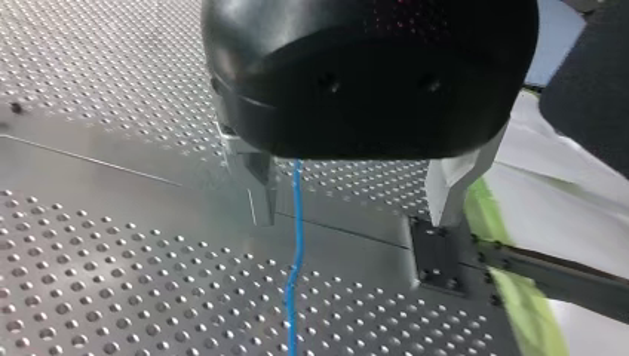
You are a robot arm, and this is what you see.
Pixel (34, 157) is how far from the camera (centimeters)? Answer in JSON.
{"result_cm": 40.6}
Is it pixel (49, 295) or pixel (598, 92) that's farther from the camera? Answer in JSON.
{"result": "pixel (598, 92)"}
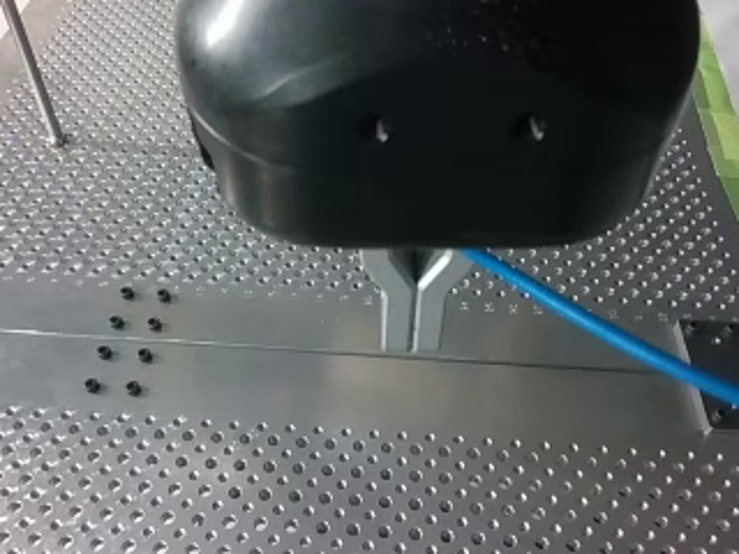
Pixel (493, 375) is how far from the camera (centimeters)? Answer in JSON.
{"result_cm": 53.2}
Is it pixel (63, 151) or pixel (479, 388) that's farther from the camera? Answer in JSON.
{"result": "pixel (63, 151)"}
